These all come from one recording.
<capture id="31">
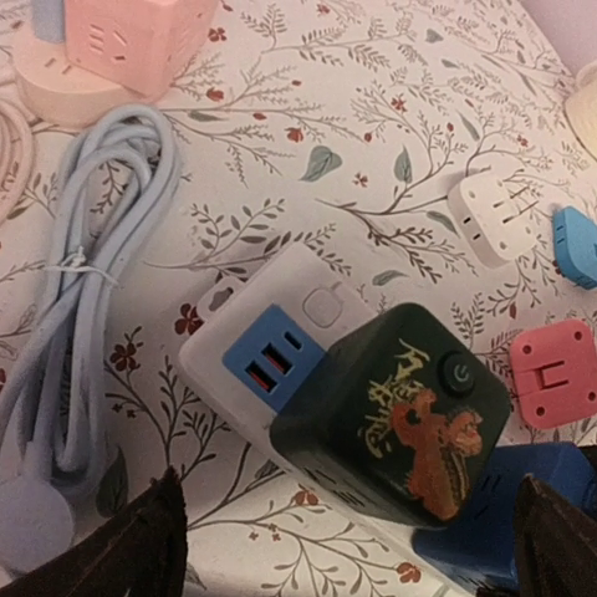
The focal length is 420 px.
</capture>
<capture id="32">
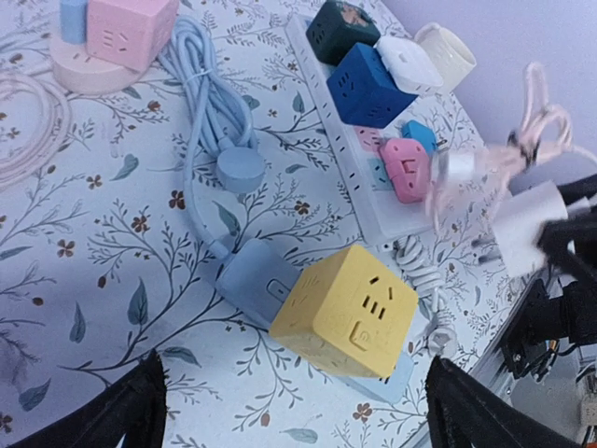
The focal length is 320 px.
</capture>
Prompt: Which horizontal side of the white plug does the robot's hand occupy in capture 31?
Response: Left.

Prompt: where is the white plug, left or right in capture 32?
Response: Left.

